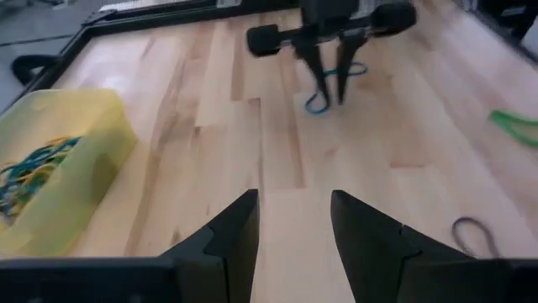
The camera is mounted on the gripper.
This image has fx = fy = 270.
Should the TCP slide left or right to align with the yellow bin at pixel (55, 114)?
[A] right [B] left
B

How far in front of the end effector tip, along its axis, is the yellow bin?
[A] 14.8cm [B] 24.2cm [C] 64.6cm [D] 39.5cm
B

